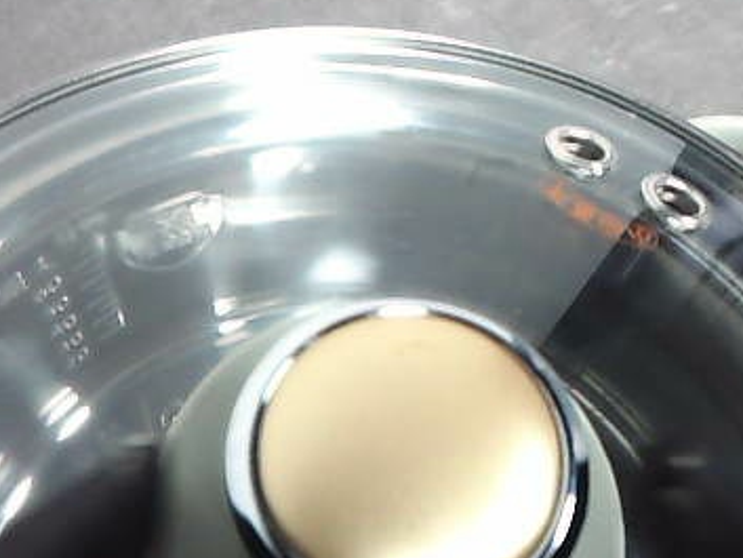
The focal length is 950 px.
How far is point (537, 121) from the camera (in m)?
0.221
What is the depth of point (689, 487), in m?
0.116
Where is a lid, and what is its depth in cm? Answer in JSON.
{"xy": [15, 314], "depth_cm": 20.0}
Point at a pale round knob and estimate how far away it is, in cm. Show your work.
Pixel: (413, 439)
Endpoints: (260, 423), (560, 498)
Size in pixels = √((560 − 260)² + (498 − 423)²) = 309 px
Real size ≈ 3.9 cm
Distance = focal length × real size ÷ size in pixels = 950 × 3.9 ÷ 309 = 12.0 cm
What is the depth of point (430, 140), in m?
0.219
